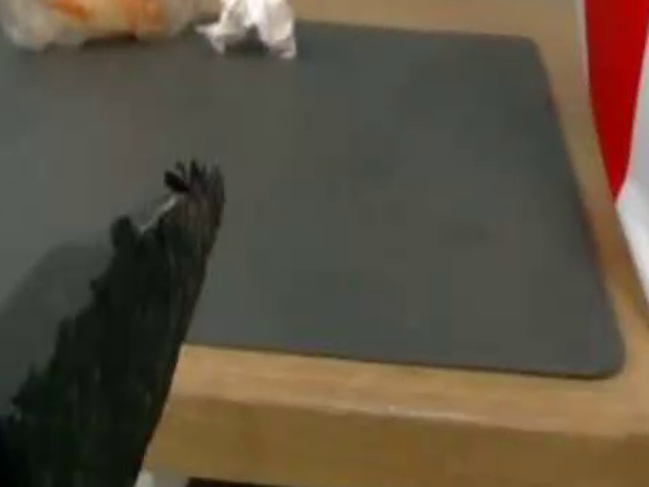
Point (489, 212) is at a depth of 0.29 m.
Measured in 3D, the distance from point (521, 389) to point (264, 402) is 0.07 m.
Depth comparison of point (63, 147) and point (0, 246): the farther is point (63, 147).
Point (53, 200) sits 0.34 m from the camera.
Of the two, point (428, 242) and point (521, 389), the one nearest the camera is point (521, 389).
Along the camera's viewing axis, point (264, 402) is 0.20 m out.
